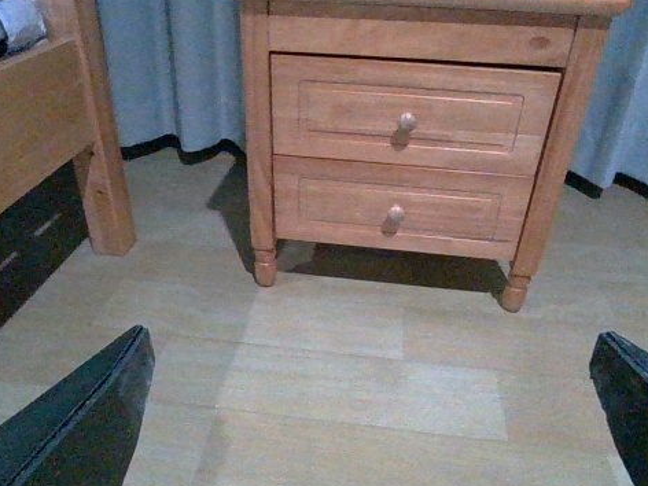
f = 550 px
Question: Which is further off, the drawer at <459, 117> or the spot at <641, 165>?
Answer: spot at <641, 165>

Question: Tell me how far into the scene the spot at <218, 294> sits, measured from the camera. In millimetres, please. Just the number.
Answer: 888

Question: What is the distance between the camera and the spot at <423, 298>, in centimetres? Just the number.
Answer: 89.1

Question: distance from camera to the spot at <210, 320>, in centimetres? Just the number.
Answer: 83.4

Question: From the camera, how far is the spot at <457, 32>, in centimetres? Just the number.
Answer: 64.4

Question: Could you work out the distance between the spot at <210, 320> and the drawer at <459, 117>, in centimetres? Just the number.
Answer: 46.4

